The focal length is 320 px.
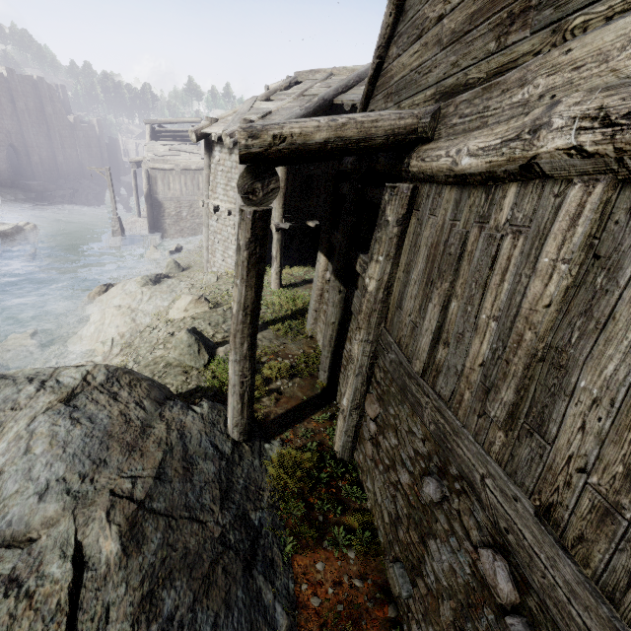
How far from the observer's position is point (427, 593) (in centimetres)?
332

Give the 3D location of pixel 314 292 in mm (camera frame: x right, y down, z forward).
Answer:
(-45, -703, 9578)

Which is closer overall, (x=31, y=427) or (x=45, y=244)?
(x=31, y=427)

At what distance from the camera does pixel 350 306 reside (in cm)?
632

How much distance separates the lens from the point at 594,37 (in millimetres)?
1865

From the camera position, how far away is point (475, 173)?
2.75 metres

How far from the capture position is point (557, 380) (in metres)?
1.95

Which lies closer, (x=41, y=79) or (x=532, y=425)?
(x=532, y=425)

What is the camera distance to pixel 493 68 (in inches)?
112

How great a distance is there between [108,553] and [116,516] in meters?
0.39

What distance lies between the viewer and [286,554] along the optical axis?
427 cm

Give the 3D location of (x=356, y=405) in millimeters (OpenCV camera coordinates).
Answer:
(694, 1529, 5348)

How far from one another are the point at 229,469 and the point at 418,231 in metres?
4.49

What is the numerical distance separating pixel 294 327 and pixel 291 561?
6.90m

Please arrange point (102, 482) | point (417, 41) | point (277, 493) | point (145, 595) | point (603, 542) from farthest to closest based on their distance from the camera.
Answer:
point (277, 493), point (417, 41), point (102, 482), point (145, 595), point (603, 542)

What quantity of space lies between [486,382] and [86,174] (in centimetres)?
6550

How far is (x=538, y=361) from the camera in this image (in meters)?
2.09

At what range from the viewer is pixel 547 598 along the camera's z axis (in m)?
1.93

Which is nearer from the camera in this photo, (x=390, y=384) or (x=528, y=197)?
(x=528, y=197)

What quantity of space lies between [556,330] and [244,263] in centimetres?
349

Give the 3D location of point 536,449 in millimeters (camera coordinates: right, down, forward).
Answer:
(1472, 888, 2098)

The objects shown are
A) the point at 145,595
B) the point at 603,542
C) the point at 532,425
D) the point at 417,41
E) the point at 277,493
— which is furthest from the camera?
the point at 277,493

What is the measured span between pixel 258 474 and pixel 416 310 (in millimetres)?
3706
